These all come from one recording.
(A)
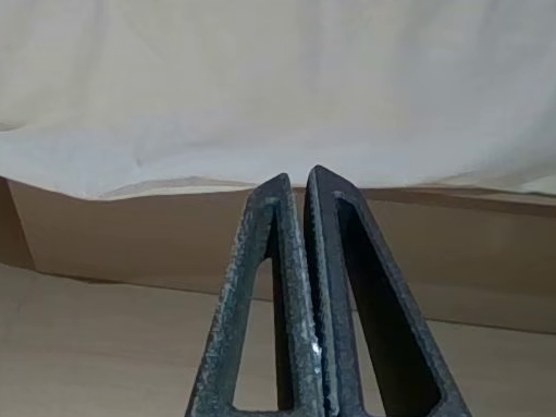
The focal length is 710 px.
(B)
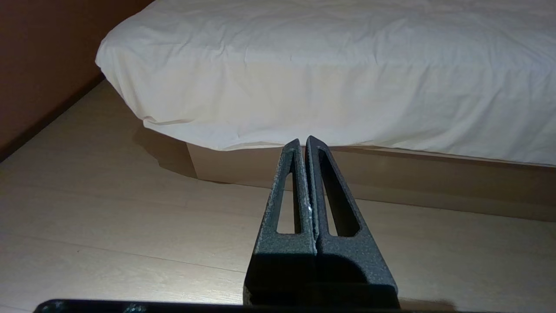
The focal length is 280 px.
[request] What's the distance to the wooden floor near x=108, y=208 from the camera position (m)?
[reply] Approximately 0.967 m
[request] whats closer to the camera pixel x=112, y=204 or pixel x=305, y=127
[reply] Pixel x=305, y=127
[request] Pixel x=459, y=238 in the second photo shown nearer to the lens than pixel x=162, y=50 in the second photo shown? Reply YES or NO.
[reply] NO
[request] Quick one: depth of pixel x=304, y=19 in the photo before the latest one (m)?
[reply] Approximately 0.648 m
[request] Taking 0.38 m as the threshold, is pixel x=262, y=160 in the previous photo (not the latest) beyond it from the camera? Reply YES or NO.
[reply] YES
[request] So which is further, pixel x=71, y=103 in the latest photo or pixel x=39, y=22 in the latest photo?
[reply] Pixel x=71, y=103 in the latest photo
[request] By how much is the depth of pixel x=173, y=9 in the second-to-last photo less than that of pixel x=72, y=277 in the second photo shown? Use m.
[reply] 0.144 m
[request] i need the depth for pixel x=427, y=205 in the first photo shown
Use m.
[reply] Approximately 0.852 m
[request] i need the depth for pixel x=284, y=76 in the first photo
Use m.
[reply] Approximately 0.683 m
